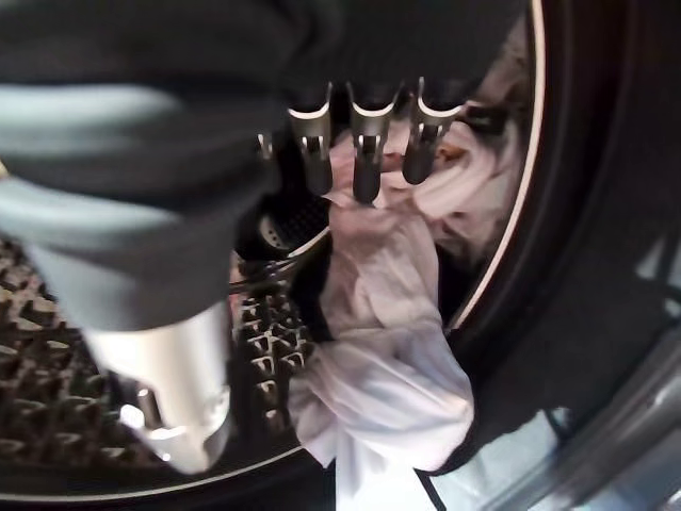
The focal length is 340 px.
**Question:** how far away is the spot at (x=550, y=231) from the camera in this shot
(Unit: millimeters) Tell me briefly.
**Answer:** Looking through the camera, the spot at (x=550, y=231) is about 176 millimeters away.

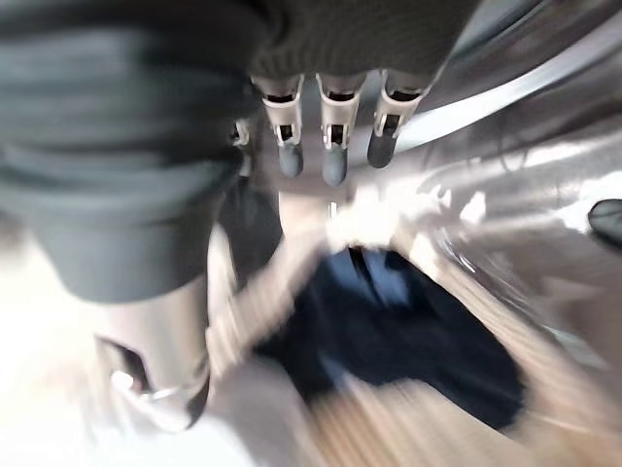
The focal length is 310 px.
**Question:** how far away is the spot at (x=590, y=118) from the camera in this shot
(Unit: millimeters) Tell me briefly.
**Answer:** Looking through the camera, the spot at (x=590, y=118) is about 273 millimeters away.

